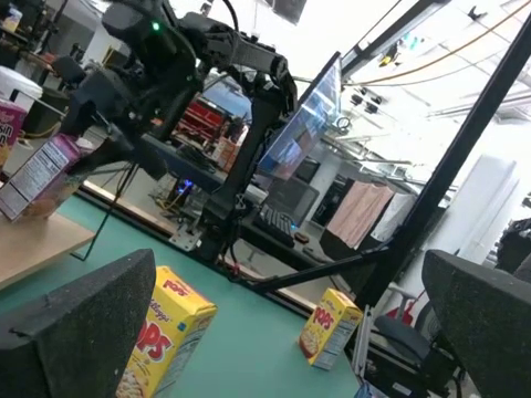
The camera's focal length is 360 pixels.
Left/right offset of the box at (38, 178) with respect to the end effector, in cm? Number only. Use signs: + is right.
-27.7

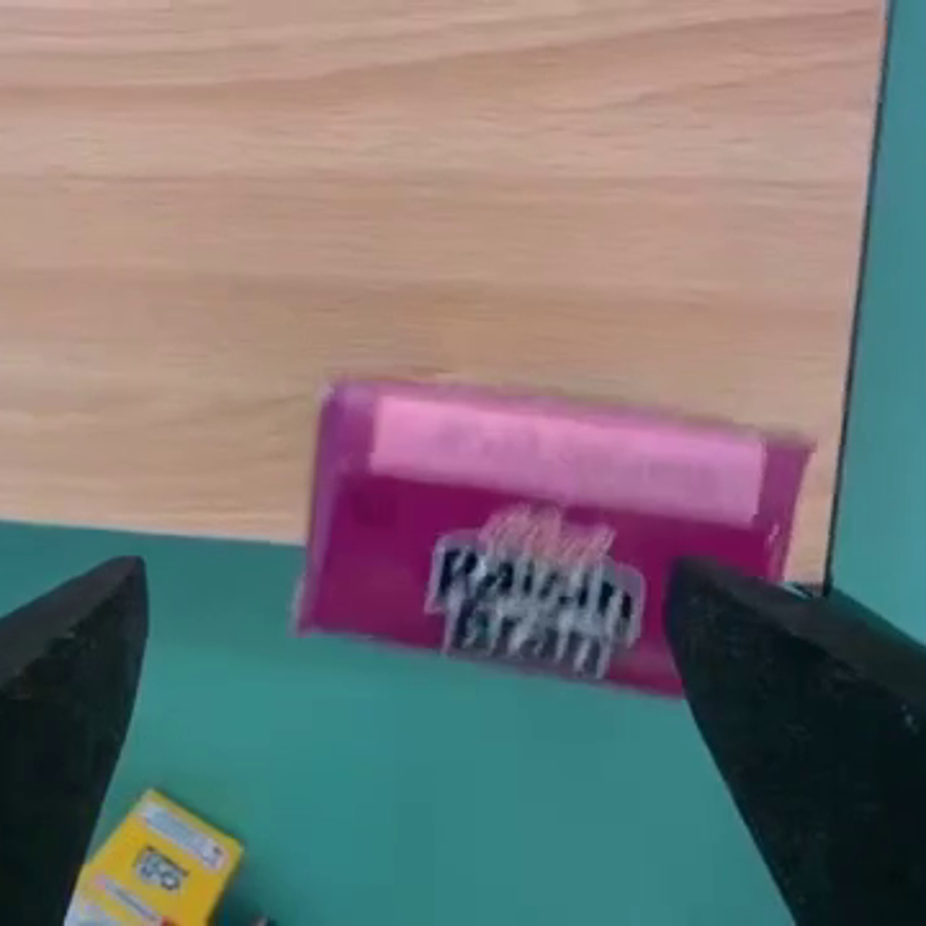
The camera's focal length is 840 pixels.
Left/right offset of the pink cereal box at (554, 536) with respect to the end effector, in cm? Number only. Count right as positive.
2.1

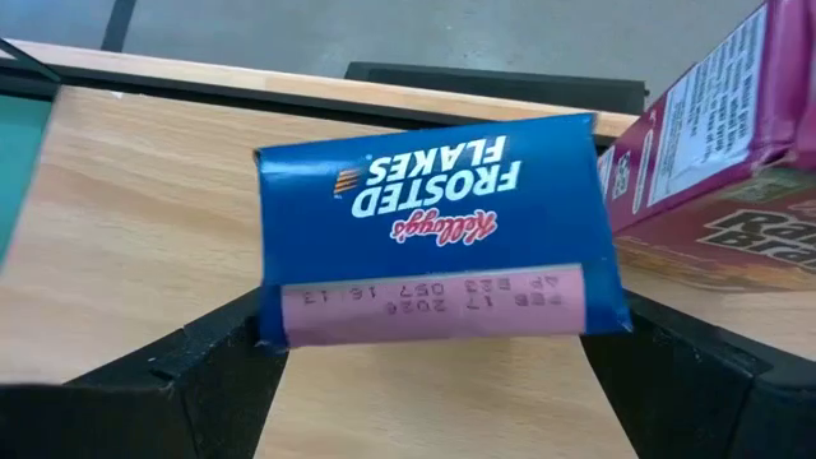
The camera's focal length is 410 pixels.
Left/right offset of the blue cereal box at (427, 218) with respect to the end effector, in cm? Number only. Use signs: + is right.
-0.6

